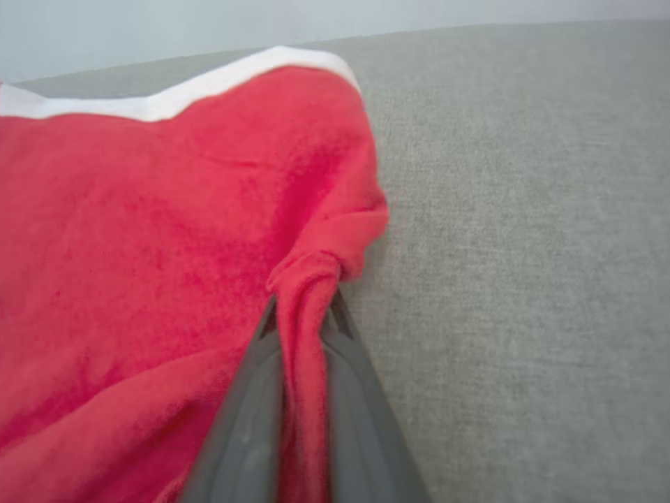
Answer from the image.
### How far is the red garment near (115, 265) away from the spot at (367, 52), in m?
Roughly 0.213 m.

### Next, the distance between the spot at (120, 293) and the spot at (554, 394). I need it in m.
Roughly 0.138 m.

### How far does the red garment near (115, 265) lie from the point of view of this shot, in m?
Roughly 0.117 m.

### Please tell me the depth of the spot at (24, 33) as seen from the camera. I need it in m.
Roughly 0.470 m.

